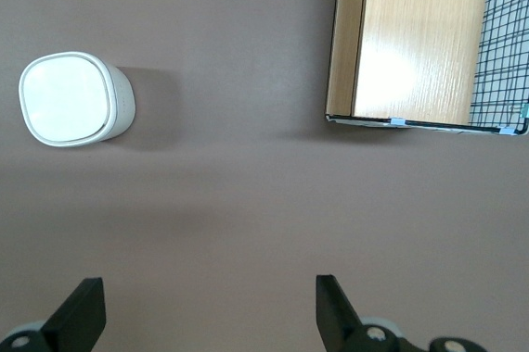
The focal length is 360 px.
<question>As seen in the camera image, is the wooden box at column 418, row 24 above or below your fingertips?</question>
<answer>In the camera image, the wooden box at column 418, row 24 is above the fingertips.</answer>
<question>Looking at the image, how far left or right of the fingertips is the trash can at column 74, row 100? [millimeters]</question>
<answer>222 mm to the left to line up with the trash can at column 74, row 100.</answer>
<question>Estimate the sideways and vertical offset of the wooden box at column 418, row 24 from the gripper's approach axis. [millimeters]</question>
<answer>The alignment correction needed for the wooden box at column 418, row 24 in the end effector's frame is 245 mm to the right and 176 mm up.</answer>
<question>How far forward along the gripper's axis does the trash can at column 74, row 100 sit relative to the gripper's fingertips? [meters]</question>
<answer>I'd say 0.363 m.</answer>
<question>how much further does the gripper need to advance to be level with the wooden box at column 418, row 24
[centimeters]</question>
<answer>33.4 cm or so.</answer>
